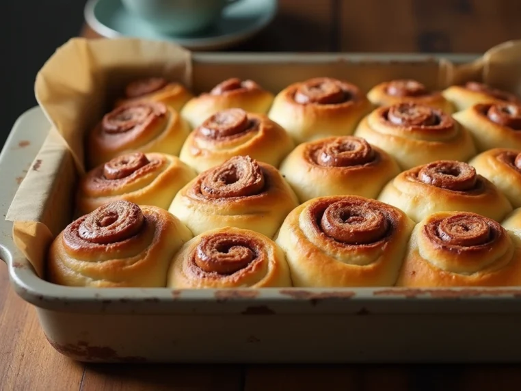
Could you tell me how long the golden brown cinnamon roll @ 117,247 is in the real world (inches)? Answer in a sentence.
The length of the golden brown cinnamon roll @ 117,247 is about 3.1 in.

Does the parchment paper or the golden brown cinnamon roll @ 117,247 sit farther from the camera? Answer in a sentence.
When the parchment paper and the golden brown cinnamon roll @ 117,247 are compared by camera distance, the farther is the parchment paper.

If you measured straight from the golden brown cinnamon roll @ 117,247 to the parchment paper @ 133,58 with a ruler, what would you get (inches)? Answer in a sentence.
A string stretched from the golden brown cinnamon roll @ 117,247 to the parchment paper @ 133,58 would measure 8.8 in.

